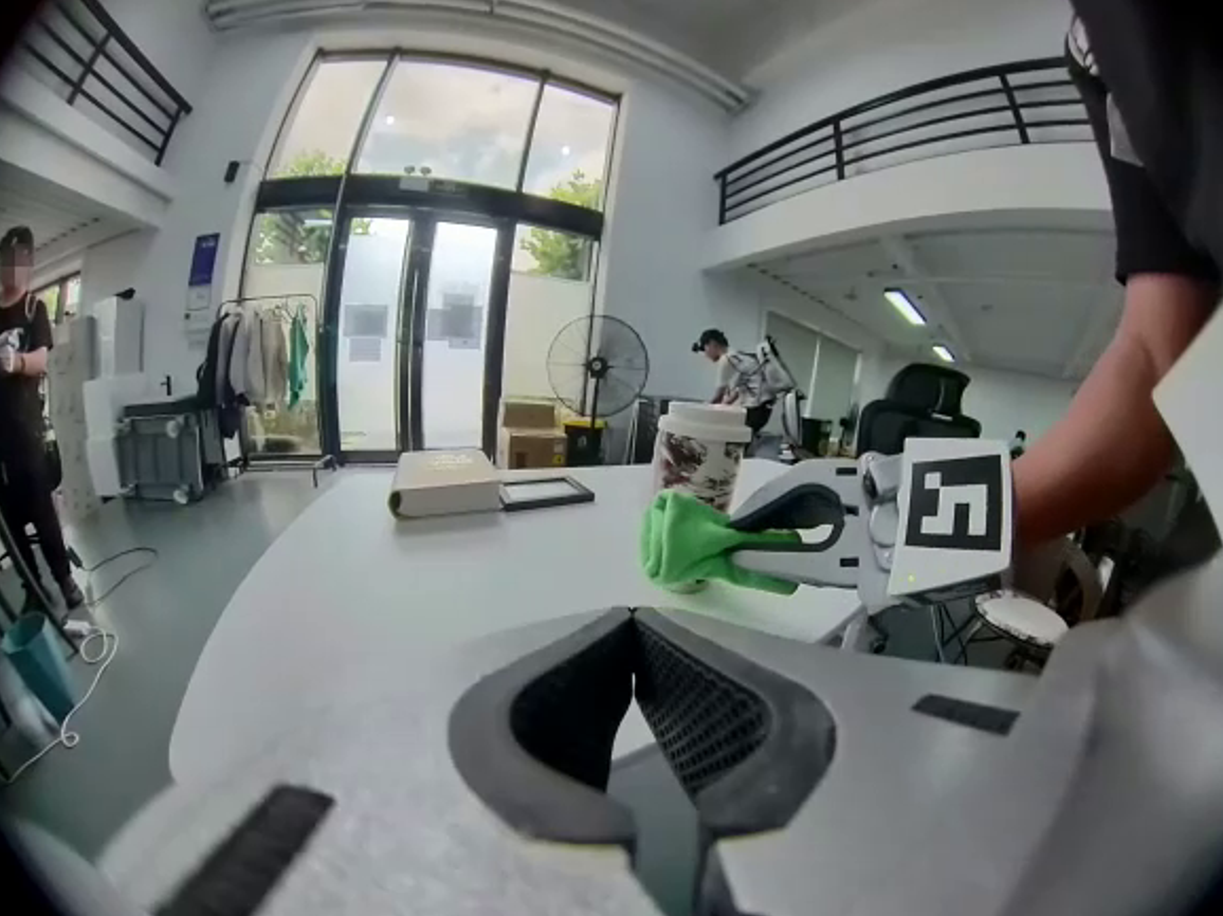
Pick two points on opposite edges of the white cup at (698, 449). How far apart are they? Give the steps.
Real size: about 8.0 cm
Edge pixels: (656, 437), (740, 461)
Size in pixels = sqrt((740 - 656)^2 + (461 - 437)^2) = 87 px
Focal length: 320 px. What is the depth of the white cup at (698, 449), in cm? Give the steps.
Depth = focal length * real size / size in pixels = 320 * 8.0 / 87 = 29.4 cm
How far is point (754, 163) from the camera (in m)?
2.720
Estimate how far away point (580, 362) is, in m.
3.198
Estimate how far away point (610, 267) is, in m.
2.946
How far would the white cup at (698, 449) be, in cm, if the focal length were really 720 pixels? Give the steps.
Depth = focal length * real size / size in pixels = 720 * 8.0 / 87 = 66.2 cm
